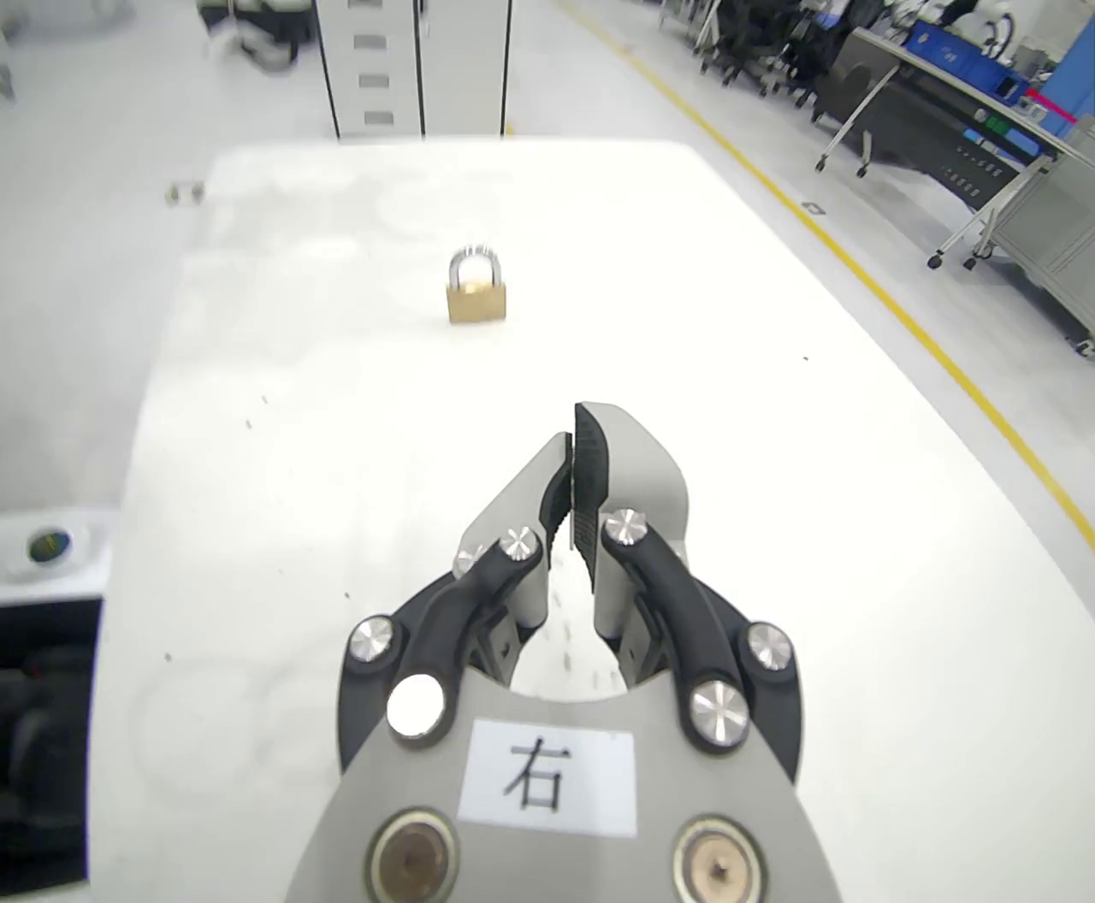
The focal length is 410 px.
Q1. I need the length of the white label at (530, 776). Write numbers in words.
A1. Twenty-two millimetres.

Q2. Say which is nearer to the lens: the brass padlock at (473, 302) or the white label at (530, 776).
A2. The white label.

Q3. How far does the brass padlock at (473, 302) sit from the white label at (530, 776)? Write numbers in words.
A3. Three hundred eleven millimetres.

